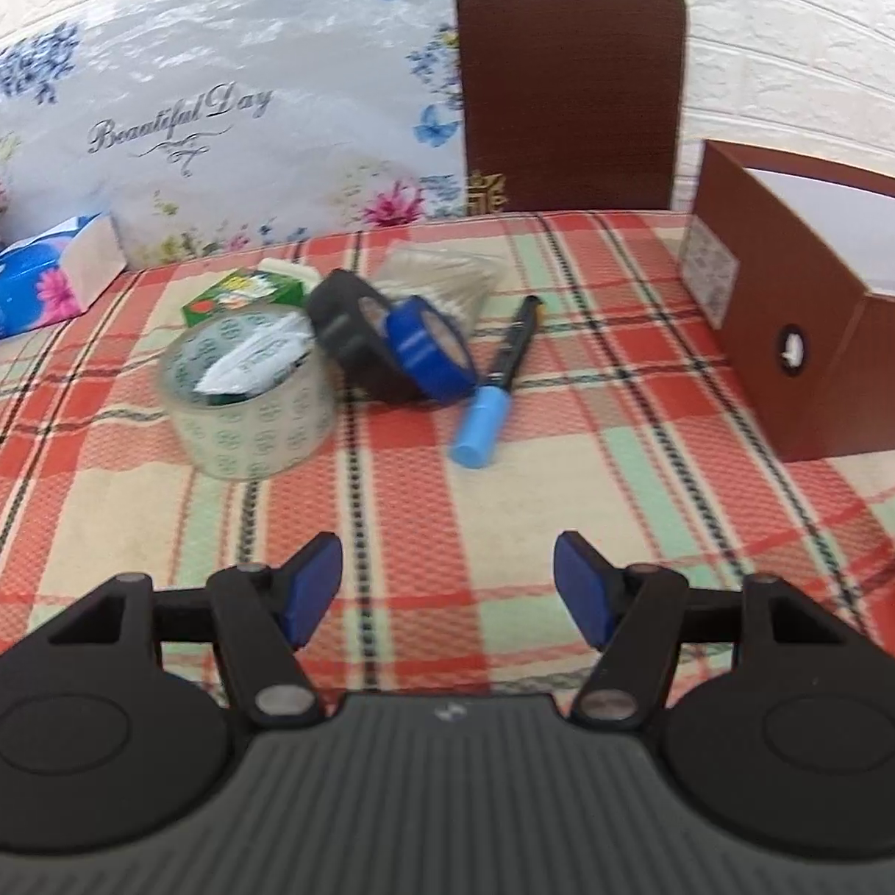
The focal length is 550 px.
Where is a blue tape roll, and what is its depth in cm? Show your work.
Location: (429, 348)
Edges: (399, 304), (462, 398)
Apparent size = √((462 - 399)² + (398 - 304)²) = 113 px
True size ≈ 5.6 cm
Depth = focal length · true size / apparent size = 550 · 5.6 / 113 = 27.3 cm
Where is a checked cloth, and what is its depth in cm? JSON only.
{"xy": [41, 474], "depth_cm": 25.1}
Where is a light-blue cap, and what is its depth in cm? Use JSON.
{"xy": [479, 432], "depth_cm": 25.1}
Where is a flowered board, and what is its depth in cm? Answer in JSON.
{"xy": [262, 103], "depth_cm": 37.6}
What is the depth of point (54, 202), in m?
0.38
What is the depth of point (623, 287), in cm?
35.9
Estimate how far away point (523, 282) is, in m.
0.37
